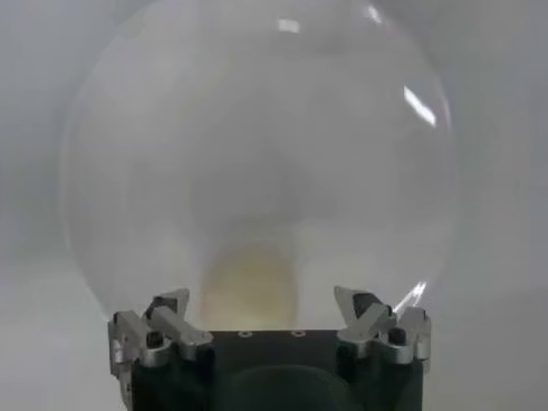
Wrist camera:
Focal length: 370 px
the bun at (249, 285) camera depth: 29.8 centimetres
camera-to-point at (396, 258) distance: 33.1 centimetres
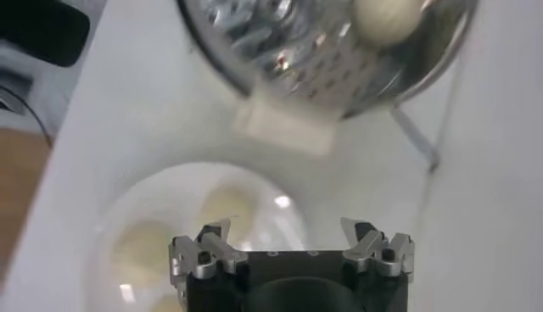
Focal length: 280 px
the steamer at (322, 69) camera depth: 30.7 centimetres
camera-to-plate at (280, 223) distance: 43.4 centimetres
